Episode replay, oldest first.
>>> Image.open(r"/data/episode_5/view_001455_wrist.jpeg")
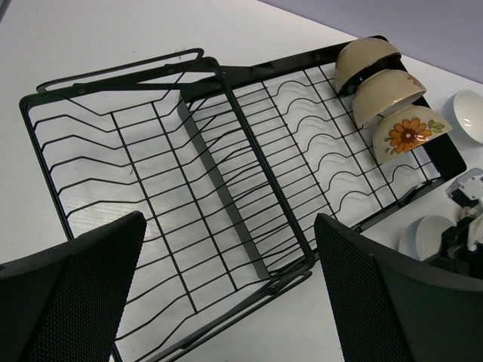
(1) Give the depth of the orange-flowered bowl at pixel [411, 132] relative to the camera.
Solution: 43.5 cm
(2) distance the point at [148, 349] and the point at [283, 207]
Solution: 23.7 cm
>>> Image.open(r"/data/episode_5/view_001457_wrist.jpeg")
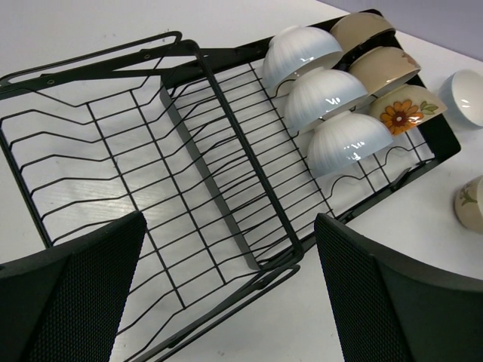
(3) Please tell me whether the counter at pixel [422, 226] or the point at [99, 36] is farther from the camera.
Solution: The counter at pixel [422, 226]
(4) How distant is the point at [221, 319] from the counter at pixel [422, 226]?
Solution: 42.2 cm
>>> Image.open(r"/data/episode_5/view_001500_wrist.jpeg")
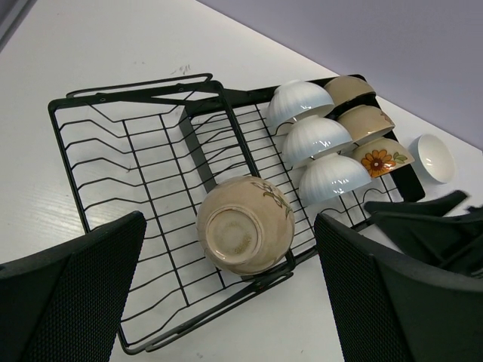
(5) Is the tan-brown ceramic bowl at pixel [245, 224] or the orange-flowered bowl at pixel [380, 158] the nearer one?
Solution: The tan-brown ceramic bowl
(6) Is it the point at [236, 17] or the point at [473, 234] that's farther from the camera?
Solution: The point at [236, 17]
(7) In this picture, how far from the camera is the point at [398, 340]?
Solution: 7.0 cm
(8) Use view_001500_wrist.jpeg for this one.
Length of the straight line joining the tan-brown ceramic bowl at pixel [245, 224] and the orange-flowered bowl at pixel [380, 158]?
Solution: 32.3 cm
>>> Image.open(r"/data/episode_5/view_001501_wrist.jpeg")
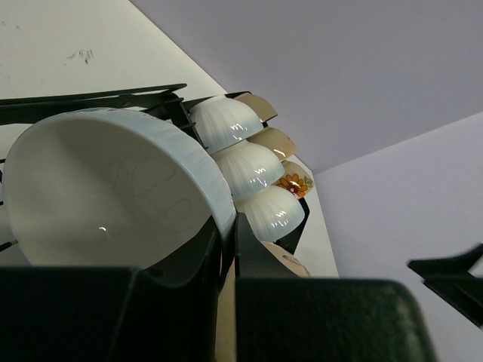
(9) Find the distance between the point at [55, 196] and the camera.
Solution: 15.1 cm
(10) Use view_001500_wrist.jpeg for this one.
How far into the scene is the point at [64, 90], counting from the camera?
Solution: 43.8 cm
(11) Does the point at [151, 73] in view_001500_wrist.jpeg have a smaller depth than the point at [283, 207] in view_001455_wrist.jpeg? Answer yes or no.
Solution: No
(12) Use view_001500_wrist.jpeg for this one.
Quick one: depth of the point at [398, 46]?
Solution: 59.5 cm
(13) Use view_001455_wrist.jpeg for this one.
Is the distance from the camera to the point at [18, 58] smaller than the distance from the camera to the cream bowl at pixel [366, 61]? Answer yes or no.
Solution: Yes
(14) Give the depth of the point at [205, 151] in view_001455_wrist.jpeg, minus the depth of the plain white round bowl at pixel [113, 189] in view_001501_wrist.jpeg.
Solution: 25.0 cm
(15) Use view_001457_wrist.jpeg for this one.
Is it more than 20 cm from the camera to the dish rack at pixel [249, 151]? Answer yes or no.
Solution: Yes
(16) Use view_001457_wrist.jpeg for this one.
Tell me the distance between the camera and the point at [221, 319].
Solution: 27.0 cm
